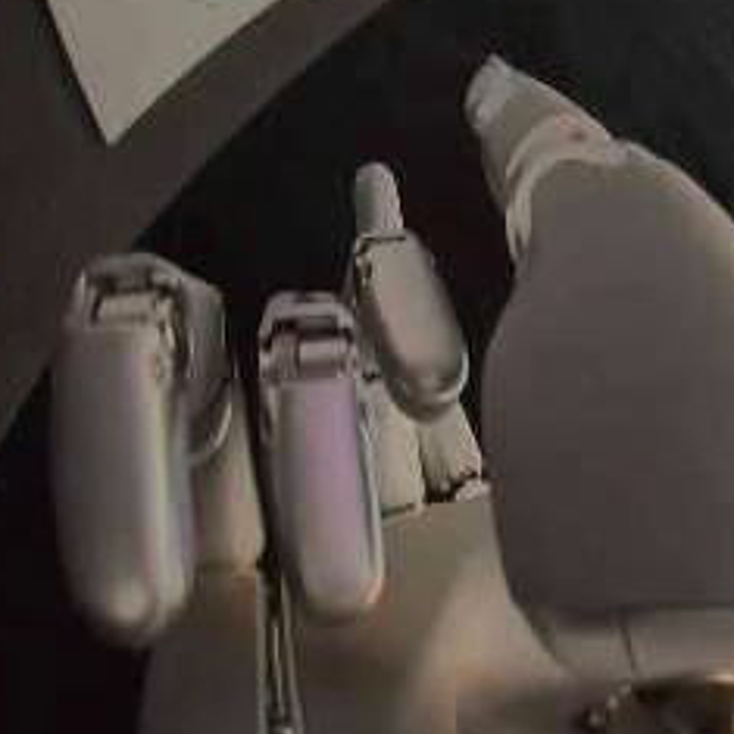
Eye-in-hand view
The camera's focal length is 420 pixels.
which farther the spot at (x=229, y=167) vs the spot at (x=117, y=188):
the spot at (x=229, y=167)
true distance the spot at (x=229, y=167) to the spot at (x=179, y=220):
5.1 centimetres
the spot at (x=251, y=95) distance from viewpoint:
29.5 centimetres
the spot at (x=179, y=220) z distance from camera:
30.2 centimetres
